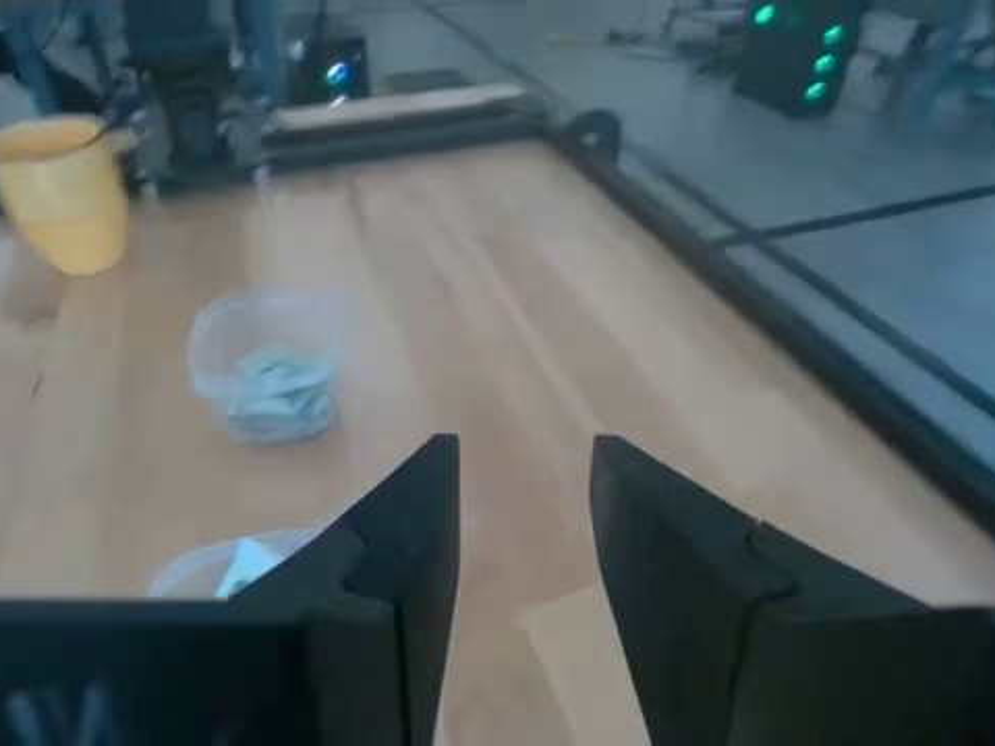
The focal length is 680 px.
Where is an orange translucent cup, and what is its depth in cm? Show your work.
Location: (61, 191)
Opposite edges: (36, 121), (83, 274)
Apparent size = sqrt((83 - 36)**2 + (274 - 121)**2) = 160 px
Actual size ~ 11.9 cm
Depth = focal length * actual size / apparent size = 680 * 11.9 / 160 = 50.6 cm
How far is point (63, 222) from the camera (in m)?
0.504
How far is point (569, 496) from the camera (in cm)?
35.7
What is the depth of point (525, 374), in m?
0.436
